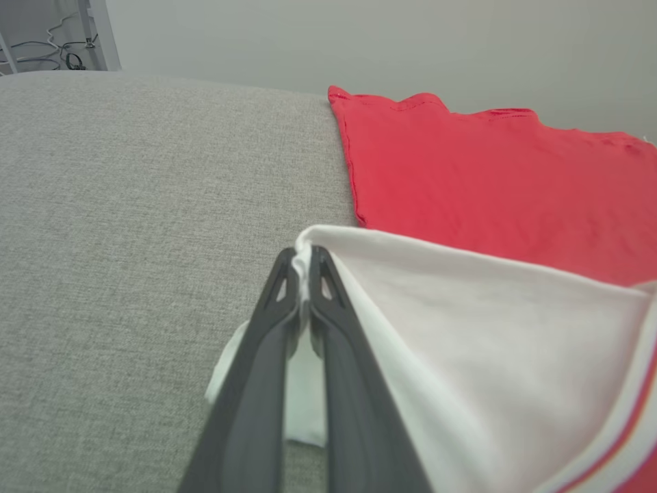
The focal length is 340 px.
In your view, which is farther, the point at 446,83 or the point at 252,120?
the point at 446,83

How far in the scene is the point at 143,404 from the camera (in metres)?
0.12

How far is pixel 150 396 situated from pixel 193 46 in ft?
1.89

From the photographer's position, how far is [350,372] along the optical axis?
2.66 inches

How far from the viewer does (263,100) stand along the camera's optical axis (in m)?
0.30

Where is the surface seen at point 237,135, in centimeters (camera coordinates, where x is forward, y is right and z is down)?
(24.7, -6.9, -8.6)

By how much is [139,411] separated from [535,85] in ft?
2.14

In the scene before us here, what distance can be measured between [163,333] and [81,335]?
0.04 metres

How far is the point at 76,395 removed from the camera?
0.384 feet

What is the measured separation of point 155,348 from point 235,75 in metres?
0.54

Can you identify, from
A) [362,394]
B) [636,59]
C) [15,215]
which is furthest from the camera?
[636,59]

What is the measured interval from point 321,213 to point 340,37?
0.42m

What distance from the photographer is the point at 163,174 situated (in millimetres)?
201

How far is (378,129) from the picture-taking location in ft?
0.93

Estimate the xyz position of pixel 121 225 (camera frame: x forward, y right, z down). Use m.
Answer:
(0.170, -0.113, -0.011)

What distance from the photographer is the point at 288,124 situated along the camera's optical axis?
270 mm

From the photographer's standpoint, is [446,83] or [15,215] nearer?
[15,215]

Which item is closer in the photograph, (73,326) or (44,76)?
(73,326)

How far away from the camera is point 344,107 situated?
0.984ft

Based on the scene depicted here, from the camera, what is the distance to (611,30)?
472mm

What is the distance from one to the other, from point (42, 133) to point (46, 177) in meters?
0.06

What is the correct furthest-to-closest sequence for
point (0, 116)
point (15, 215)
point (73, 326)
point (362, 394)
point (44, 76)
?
point (44, 76)
point (0, 116)
point (15, 215)
point (73, 326)
point (362, 394)

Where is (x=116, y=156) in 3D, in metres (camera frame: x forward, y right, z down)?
(0.208, -0.143, -0.061)
